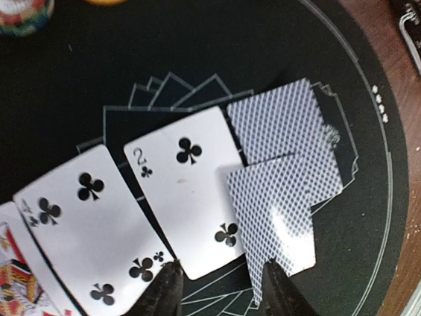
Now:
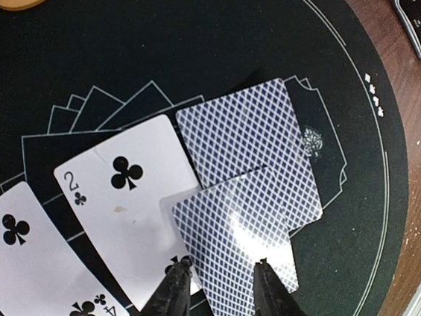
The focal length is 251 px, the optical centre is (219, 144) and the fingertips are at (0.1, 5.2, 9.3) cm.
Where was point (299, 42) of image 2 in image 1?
[322, 55]
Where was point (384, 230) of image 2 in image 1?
[388, 221]
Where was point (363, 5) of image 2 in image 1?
[372, 27]
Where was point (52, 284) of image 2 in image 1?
[118, 240]
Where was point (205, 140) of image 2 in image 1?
[249, 128]
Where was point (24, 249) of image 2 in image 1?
[96, 205]
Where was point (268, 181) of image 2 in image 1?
[297, 166]
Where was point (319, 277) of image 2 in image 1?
[335, 253]
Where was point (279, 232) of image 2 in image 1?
[303, 210]
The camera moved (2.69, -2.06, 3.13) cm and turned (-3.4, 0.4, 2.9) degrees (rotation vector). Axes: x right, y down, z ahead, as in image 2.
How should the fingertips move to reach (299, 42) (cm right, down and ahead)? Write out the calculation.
Match in image 1: (322, 55)
Lens distortion: too large to triangulate
Estimated depth: about 15.6 cm
Right of the camera: about 5.5 cm
Down from the camera: about -7.0 cm
From the fingertips = (right, down, depth) - fingertips = (5.5, -7.0, 15.6) - (0.1, 5.2, 9.3) = (5.4, -12.2, 6.3) cm
Between the fingers? no
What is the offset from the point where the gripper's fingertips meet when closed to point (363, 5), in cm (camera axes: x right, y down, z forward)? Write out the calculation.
Match in image 1: (372, 27)
Lens distortion: too large to triangulate
Estimated depth: about 20.2 cm
Right of the camera: about 14.8 cm
Down from the camera: about -14.3 cm
From the fingertips = (right, down, depth) - fingertips = (14.8, -14.3, 20.2) - (0.1, 5.2, 9.3) = (14.7, -19.5, 10.9) cm
Between the fingers? no
